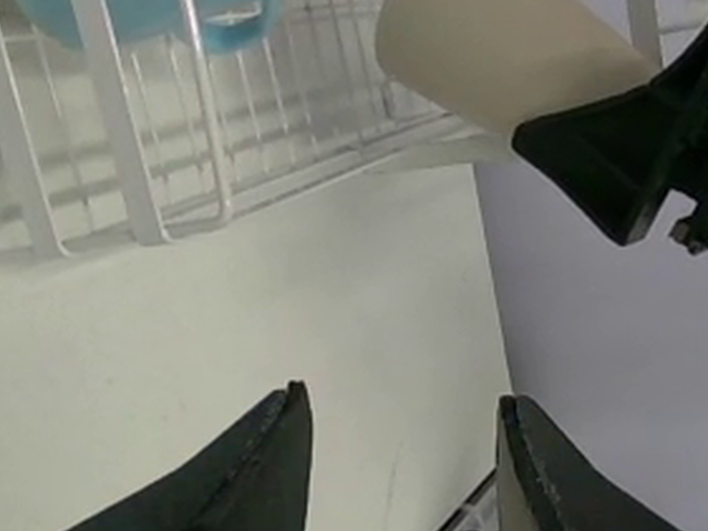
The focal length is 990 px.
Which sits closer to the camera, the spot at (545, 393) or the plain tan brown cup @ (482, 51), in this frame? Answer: The plain tan brown cup @ (482, 51) is nearer.
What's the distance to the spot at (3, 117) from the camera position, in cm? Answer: About 39.9cm.
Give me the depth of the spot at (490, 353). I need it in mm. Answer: Somewhere near 875mm.
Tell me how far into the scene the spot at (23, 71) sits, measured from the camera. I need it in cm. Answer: It's 46.3cm away.
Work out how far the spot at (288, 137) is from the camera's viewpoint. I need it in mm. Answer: The depth is 636mm.
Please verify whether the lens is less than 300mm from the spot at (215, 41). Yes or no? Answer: No.
